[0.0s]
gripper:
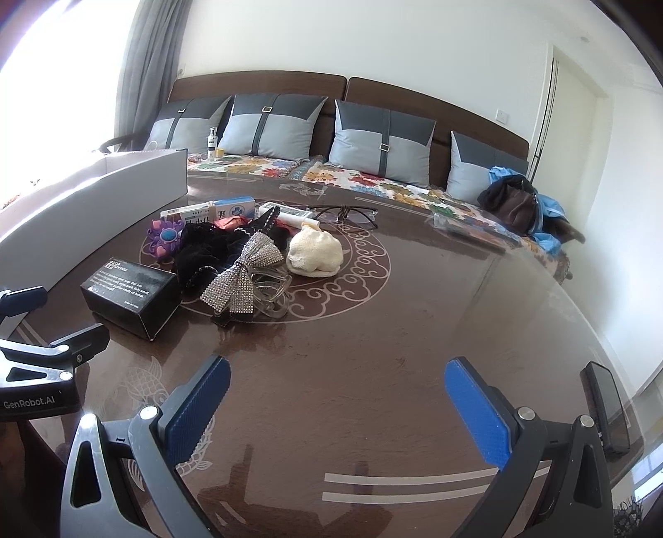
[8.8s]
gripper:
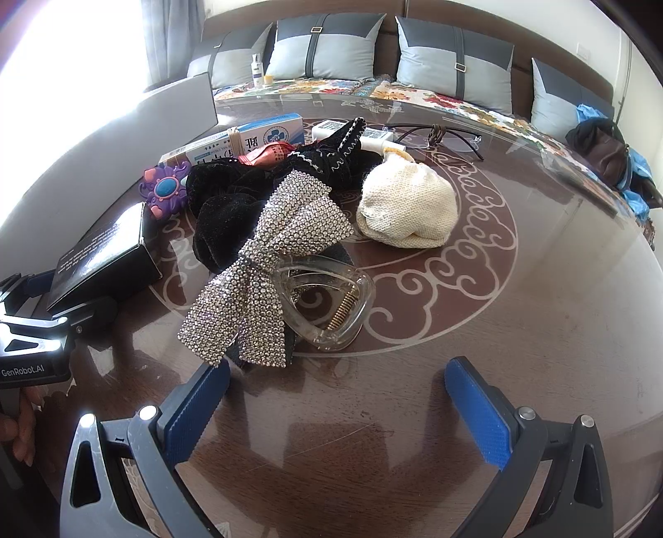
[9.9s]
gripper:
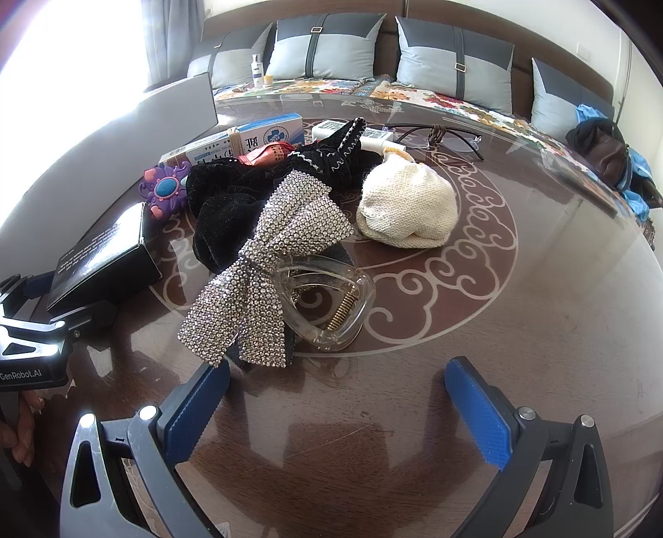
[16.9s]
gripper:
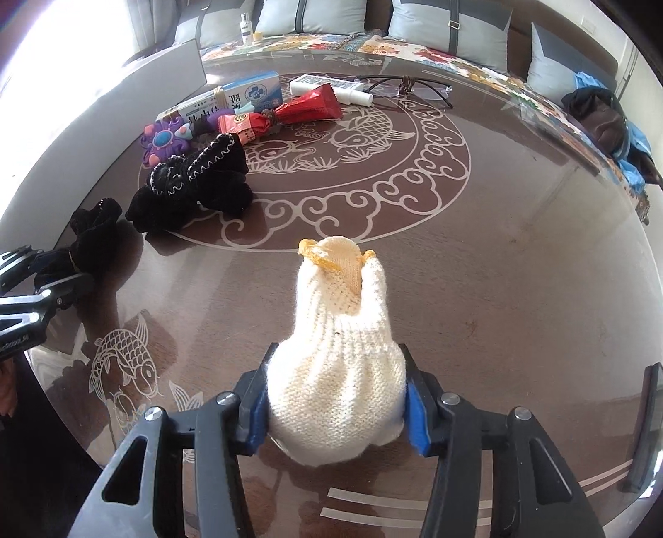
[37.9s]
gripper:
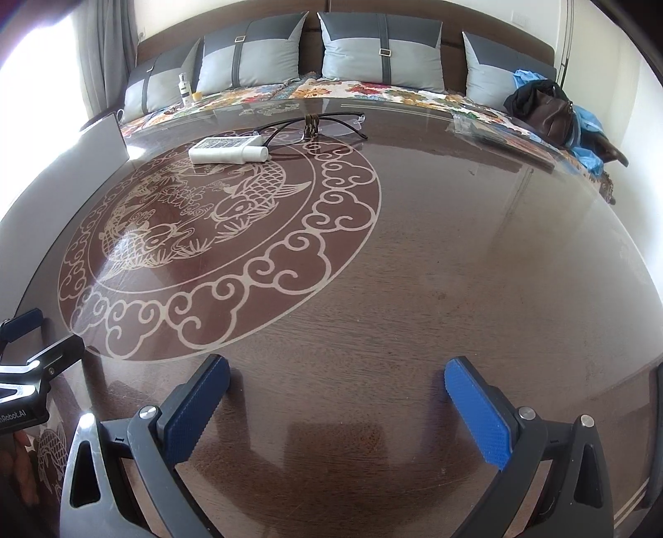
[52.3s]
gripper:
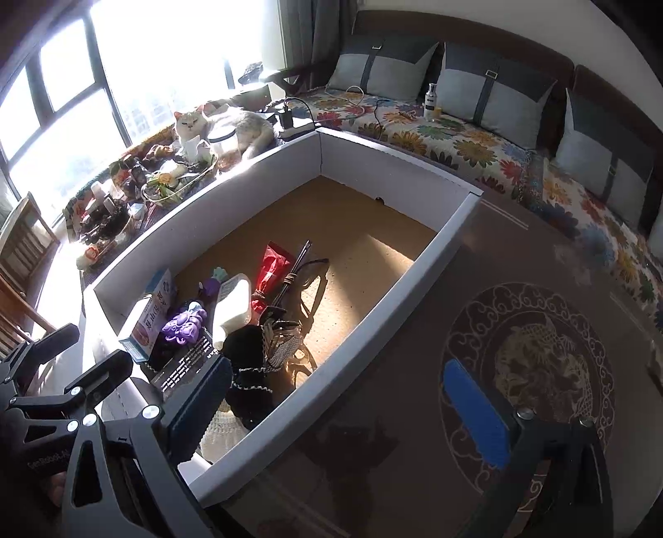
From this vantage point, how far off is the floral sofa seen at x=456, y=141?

74.1 cm.

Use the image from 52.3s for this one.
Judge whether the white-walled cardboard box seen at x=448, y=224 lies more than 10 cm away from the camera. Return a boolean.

True

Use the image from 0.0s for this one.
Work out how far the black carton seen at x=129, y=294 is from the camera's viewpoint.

It's roughly 16.5 cm from the lens.

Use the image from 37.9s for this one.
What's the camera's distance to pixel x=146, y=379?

Estimated at 10.4 cm.

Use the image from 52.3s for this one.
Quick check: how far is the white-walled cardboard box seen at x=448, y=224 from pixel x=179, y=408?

I'd say 27.5 cm.

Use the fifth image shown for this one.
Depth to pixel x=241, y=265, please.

Pixel x=241, y=265 sits about 15.0 cm away.

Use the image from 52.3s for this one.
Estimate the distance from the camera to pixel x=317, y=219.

Maybe 40.3 cm.

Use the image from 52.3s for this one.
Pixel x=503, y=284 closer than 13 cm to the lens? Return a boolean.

False

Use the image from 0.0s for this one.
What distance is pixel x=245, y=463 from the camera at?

12.1 cm from the camera.

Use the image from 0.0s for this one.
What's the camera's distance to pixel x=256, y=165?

About 102.1 cm.

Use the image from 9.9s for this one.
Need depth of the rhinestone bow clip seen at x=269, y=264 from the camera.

Roughly 8.4 cm from the viewpoint.

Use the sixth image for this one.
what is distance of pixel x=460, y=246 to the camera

Depth: 35.9 cm.

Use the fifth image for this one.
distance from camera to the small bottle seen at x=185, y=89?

Somewhere near 71.8 cm.

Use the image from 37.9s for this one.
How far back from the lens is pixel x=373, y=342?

Estimated at 12.2 cm.

